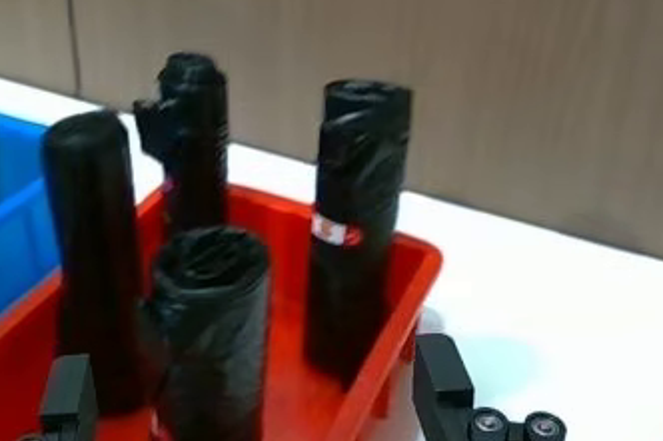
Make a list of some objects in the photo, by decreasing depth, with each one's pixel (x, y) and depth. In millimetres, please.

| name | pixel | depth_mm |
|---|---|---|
| black wrapped bottle | [184, 128] | 428 |
| black wrapped bottle | [364, 132] | 382 |
| black wrapped bottle | [86, 170] | 349 |

